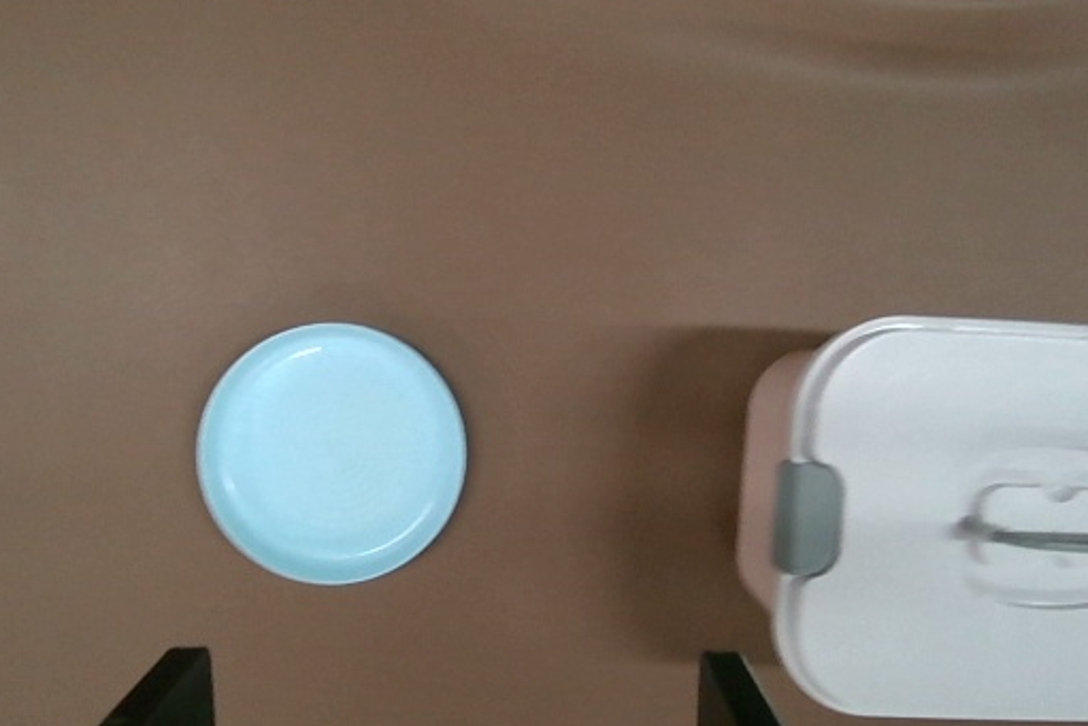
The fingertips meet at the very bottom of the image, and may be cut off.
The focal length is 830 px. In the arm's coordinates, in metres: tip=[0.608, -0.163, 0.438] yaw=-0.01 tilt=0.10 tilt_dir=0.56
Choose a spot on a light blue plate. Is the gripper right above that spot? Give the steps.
Light blue plate: pixel (333, 441)
Where the gripper would land: (444, 452)
Error right in the picture ≈ -0.080 m
Error up in the picture ≈ 0.010 m
Picture right, in the arm's axes = (cos(yaw), sin(yaw)) = (cos(-0.01), sin(-0.01)) = (1.000, -0.010)
Picture up, in the arm's axes = (-sin(yaw), cos(yaw)) = (0.010, 1.000)
Move = error right × picture right + error up × picture up = -0.080 × (1.000, -0.010) + 0.010 × (0.010, 1.000) = (-0.080, 0.011) m
Target = tip + move = (0.608, -0.163) + (-0.080, 0.011) = (0.528, -0.152) m
Distance to move = √((-0.080)² + 0.011²) = 0.081 m
Lined up (within 0.02 m)? 0.081 ≥ 0.02, so no
